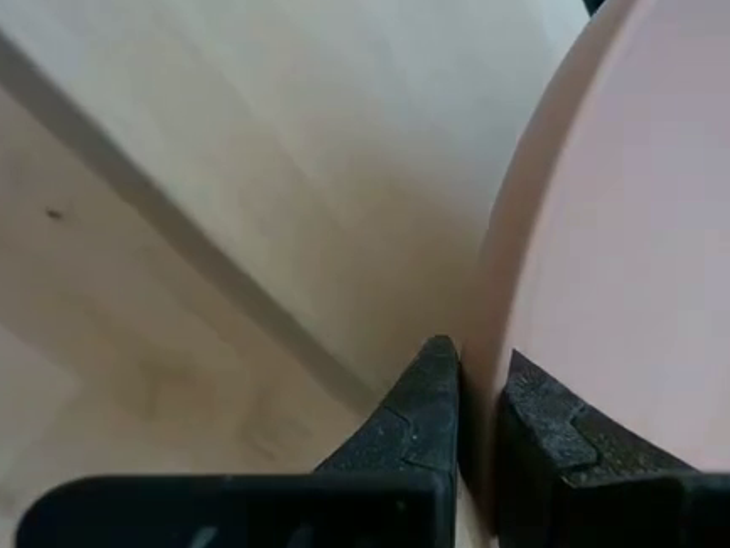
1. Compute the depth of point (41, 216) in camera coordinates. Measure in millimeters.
approx. 205 millimeters
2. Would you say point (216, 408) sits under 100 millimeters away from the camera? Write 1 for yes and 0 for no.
0
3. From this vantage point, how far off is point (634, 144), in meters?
approx. 0.124 meters
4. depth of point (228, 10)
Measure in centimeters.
approx. 9.4 centimeters
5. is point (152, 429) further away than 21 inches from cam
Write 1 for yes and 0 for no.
0
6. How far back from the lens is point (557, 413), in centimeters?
approx. 6.9 centimeters
